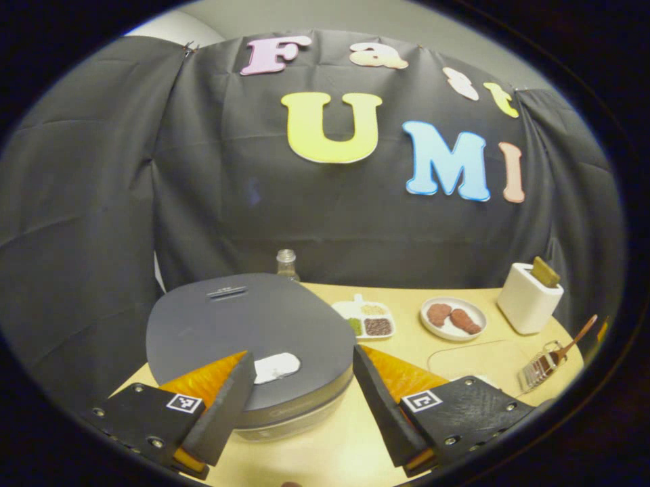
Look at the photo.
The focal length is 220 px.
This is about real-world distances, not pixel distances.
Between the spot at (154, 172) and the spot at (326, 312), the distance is 866 mm.
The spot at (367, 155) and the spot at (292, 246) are 465 mm apart.
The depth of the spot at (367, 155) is 688 mm.
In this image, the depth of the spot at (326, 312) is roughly 256 mm.
